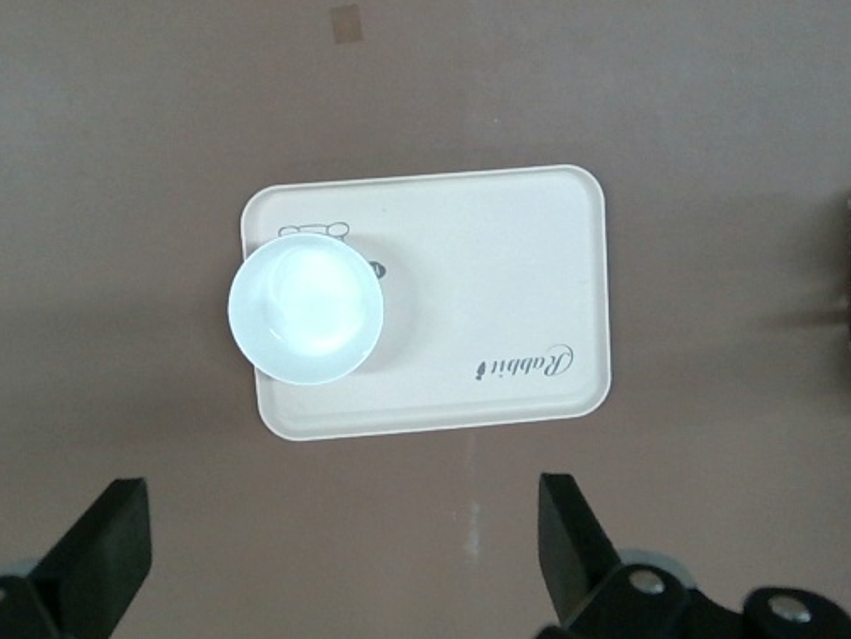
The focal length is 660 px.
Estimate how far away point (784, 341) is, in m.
0.582
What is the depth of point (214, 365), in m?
0.565
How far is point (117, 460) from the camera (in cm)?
57.0
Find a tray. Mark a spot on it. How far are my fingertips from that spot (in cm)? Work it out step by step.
Where the fingertips would meet: at (347, 487), depth ~ 16.4 cm
Tray: at (490, 258), depth ~ 56.4 cm
Ahead = object depth - fingertip depth = 56.4 - 16.4 = 40.0 cm
Right of the fingertips ~ 9.8 cm
Down from the fingertips ~ -4.6 cm
Distance = sqrt(ahead**2 + right**2 + down**2) = sqrt(40.0**2 + 9.8**2 + (-4.6)**2) = 41.4 cm
